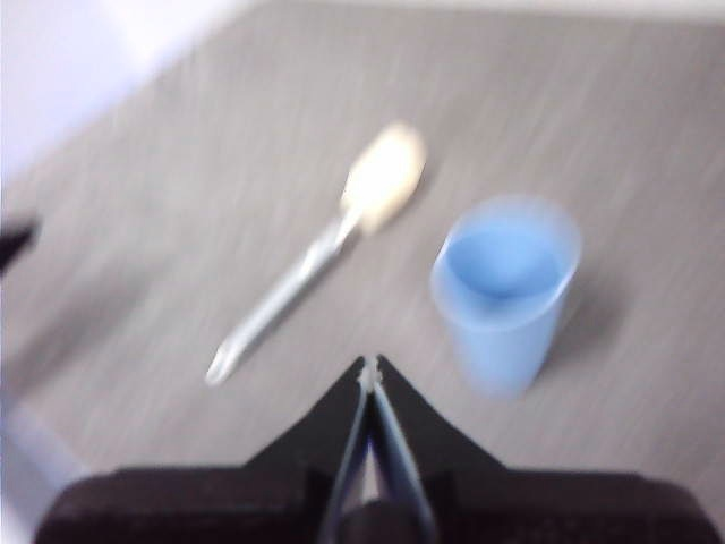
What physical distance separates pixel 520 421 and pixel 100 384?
0.36m

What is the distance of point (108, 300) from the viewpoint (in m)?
0.53

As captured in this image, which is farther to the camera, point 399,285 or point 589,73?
point 589,73

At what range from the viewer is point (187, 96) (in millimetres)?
804

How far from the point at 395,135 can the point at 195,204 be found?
0.26m

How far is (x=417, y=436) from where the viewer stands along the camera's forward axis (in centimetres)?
9.0

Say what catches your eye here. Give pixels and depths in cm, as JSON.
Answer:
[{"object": "cup", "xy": [504, 289], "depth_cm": 38.4}, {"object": "brush", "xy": [317, 255], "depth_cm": 50.1}]

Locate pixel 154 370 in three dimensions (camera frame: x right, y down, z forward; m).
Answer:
(-0.195, 0.089, 0.460)

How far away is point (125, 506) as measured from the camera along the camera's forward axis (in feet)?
0.17

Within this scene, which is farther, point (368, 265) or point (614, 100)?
point (614, 100)

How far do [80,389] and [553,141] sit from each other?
535 millimetres

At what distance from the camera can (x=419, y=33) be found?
2.566ft

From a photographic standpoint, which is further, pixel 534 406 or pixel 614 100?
pixel 614 100

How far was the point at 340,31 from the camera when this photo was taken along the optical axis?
84.2cm

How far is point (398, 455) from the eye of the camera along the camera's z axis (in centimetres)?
9.0

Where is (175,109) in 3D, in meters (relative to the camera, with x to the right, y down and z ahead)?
(-0.302, -0.248, 0.788)

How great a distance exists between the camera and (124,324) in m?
0.51

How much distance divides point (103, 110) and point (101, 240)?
0.34 m
